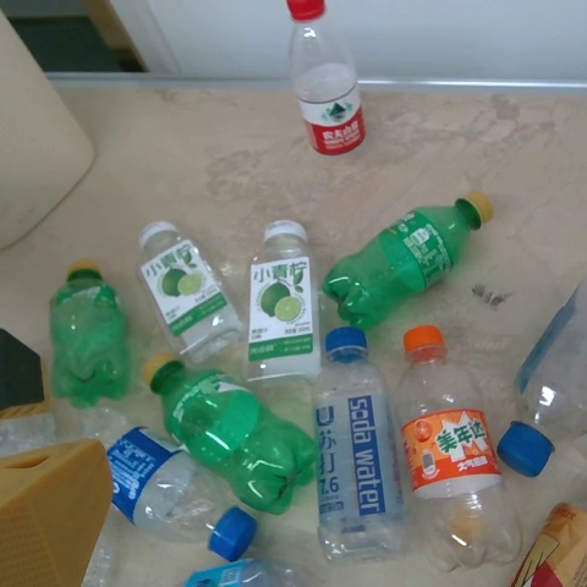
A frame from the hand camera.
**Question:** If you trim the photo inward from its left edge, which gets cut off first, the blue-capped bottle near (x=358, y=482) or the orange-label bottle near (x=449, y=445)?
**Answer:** The blue-capped bottle

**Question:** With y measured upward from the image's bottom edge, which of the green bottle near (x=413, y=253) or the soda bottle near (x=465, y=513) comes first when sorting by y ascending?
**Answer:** The soda bottle

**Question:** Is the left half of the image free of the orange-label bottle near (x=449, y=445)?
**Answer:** Yes

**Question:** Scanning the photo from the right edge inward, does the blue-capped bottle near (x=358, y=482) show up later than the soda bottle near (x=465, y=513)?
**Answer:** Yes

